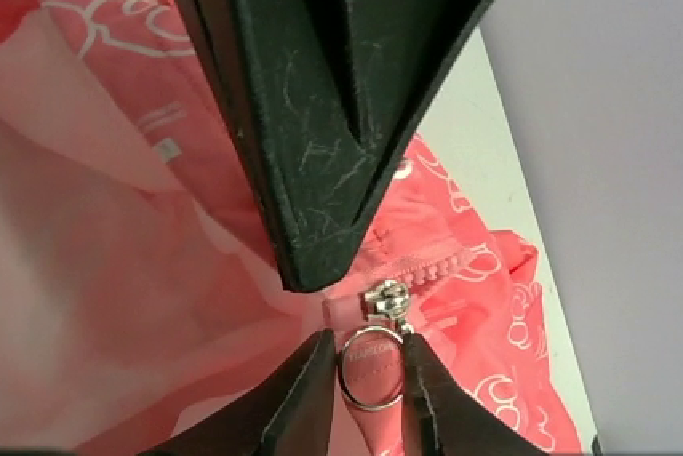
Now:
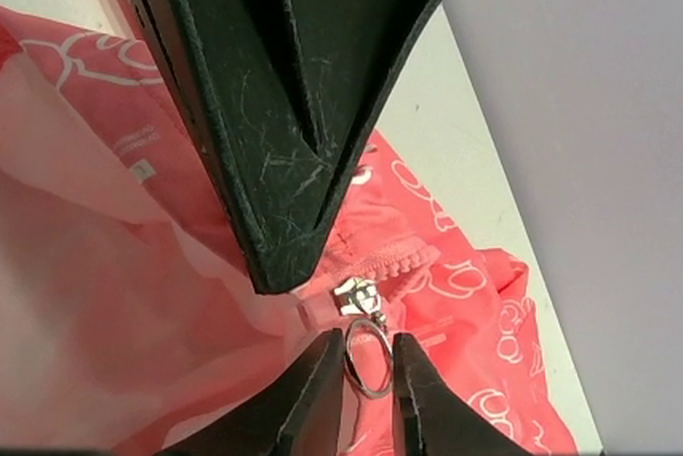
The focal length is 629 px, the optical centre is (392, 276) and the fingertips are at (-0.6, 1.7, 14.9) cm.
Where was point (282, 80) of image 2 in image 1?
[329, 63]
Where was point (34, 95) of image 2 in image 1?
[53, 56]
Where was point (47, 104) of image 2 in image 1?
[67, 67]
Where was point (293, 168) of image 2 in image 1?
[335, 159]
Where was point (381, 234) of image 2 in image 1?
[418, 233]
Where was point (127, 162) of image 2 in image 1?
[151, 140]
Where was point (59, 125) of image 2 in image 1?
[79, 87]
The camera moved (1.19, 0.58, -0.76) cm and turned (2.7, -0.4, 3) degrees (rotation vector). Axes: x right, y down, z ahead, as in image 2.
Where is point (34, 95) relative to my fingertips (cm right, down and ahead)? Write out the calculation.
Match in image 1: (53, 56)
Lens distortion: too large to triangulate
Depth ~ 23.5 cm
Right of the camera ~ -13.6 cm
Down from the camera ~ -6.9 cm
Offset = (right, down, depth) - fingertips = (-13.6, -6.9, 23.5) - (-0.6, 1.7, 14.9) = (-13.0, -8.6, 8.6) cm
Would closing now pinch that exact spot? no
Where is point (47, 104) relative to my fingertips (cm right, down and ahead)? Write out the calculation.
Match in image 1: (67, 67)
Lens distortion: small, but the shift is too small to rely on once the turn is undone
Depth ~ 23.9 cm
Right of the camera ~ -13.3 cm
Down from the camera ~ -6.6 cm
Offset = (right, down, depth) - fingertips = (-13.3, -6.6, 23.9) - (-0.6, 1.7, 14.9) = (-12.7, -8.3, 9.0) cm
Would closing now pinch that exact spot? no
